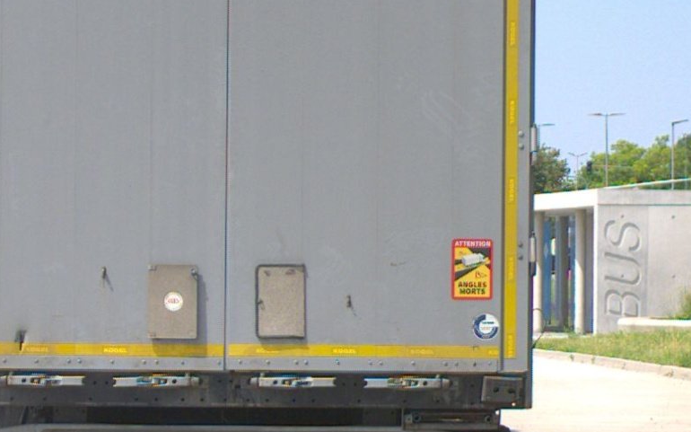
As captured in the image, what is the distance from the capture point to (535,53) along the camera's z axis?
1209cm

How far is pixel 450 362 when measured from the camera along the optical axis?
12.3m

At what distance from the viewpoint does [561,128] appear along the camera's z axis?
1226 cm

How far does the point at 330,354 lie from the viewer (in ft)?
40.1

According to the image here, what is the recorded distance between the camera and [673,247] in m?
64.3

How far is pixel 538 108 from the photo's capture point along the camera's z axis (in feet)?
40.6

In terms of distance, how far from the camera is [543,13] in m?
12.3

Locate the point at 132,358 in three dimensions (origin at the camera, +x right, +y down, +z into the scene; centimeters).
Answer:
(-85, 56, 1225)

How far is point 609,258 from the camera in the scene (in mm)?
69337

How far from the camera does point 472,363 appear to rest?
1231 centimetres
